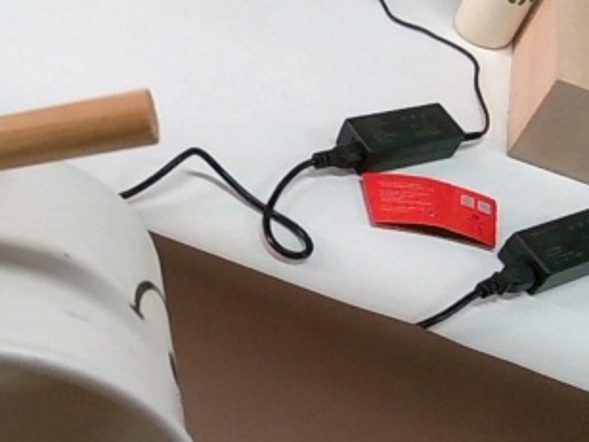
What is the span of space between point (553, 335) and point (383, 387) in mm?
162

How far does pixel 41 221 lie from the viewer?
0.158 meters

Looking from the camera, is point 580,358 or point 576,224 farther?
point 576,224

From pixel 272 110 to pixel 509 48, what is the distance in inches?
12.81

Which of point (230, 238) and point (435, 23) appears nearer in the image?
point (230, 238)

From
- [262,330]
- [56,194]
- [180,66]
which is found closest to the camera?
[56,194]

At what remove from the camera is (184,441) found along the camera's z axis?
0.144 metres

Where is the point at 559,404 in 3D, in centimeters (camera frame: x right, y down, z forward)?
(18.2, 12.8, 53.9)

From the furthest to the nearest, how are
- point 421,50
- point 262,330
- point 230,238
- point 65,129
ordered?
point 421,50, point 230,238, point 262,330, point 65,129

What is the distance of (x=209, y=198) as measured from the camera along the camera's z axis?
587mm

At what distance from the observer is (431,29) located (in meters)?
0.849

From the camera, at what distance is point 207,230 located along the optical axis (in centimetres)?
56.4

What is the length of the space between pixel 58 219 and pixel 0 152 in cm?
4.1

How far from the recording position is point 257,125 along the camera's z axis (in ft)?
2.175

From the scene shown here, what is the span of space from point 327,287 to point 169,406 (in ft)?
1.371

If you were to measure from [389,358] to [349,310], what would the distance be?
0.145 feet

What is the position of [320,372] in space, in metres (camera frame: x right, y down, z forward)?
(0.016, 0.101, 0.501)

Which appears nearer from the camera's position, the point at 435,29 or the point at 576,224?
the point at 576,224

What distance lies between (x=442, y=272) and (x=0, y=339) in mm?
505

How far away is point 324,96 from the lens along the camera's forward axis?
71.7cm

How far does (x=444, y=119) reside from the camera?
0.692 m

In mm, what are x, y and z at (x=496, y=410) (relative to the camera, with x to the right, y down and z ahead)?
(135, 129, 521)

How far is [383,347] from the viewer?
530mm
